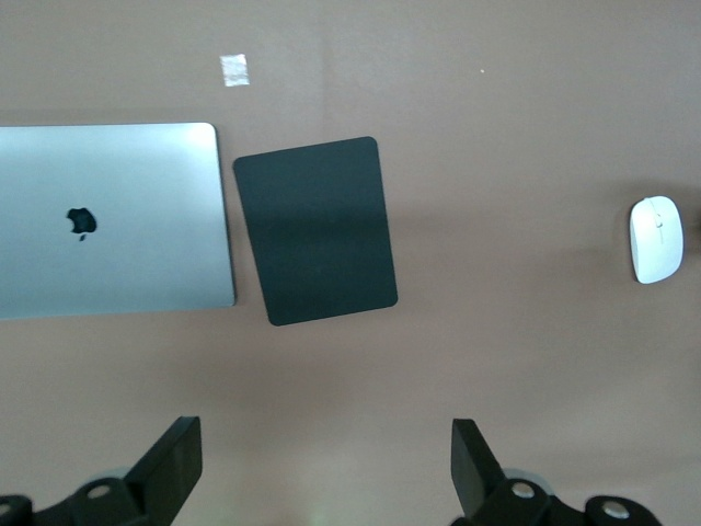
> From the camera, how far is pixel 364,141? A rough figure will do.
19 inches
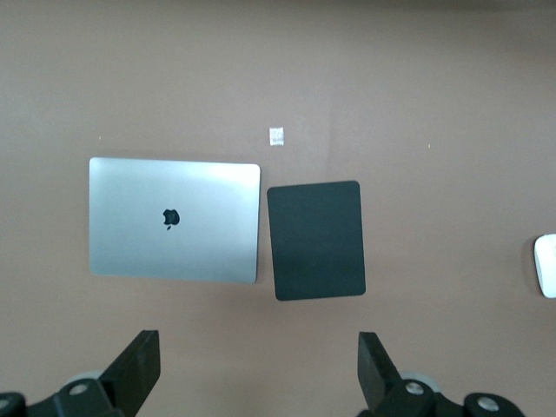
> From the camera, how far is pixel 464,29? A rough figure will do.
22 inches
